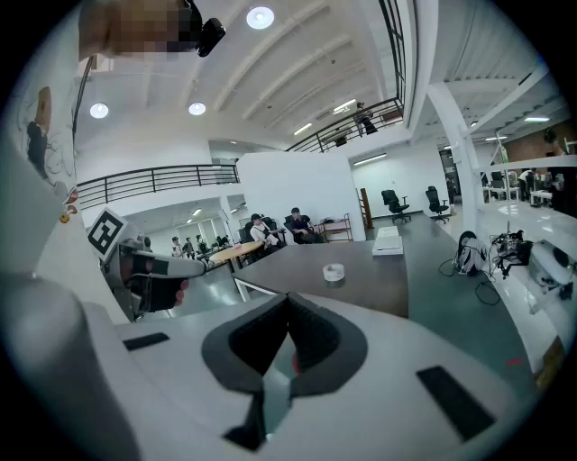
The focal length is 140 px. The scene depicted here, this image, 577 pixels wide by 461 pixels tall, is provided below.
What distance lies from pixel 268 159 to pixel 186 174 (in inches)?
114.92

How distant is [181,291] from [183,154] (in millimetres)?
5775

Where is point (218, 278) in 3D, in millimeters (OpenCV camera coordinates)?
(-1823, 1337, 3251)

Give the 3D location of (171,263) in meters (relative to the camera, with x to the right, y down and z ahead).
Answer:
(-0.165, 0.050, 0.157)

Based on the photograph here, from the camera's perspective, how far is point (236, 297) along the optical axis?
2.22 m

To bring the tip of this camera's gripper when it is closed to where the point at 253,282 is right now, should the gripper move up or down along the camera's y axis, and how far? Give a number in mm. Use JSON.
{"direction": "down", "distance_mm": 330}

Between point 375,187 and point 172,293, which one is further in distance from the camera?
point 375,187

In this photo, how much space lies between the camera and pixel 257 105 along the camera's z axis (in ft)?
14.96

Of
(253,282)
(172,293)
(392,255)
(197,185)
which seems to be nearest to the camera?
(172,293)

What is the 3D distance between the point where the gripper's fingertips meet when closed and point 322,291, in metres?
0.61

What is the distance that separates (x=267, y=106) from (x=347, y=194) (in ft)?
18.37

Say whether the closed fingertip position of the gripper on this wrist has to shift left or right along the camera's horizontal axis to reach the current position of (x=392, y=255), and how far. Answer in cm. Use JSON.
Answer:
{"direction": "right", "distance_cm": 67.7}

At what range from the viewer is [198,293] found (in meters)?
2.60

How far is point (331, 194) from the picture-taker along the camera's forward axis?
10.538ft

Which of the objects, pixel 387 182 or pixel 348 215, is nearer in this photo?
pixel 348 215

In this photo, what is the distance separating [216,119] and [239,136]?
4.130 ft

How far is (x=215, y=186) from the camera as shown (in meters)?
4.37

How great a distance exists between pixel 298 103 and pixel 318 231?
19.395 feet

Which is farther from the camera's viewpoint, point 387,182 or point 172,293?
point 387,182

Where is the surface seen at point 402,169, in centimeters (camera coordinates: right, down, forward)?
(419.0, -213.8, 386.6)

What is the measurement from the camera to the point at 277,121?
585.4 cm

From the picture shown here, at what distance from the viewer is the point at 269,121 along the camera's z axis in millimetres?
5847

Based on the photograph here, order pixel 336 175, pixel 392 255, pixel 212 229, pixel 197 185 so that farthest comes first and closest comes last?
pixel 212 229 → pixel 197 185 → pixel 336 175 → pixel 392 255

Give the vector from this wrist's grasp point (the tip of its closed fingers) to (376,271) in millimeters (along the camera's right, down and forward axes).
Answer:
(487, 182, 537)

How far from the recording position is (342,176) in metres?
2.98

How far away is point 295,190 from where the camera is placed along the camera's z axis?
3760mm

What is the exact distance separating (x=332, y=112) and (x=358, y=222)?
6411 millimetres
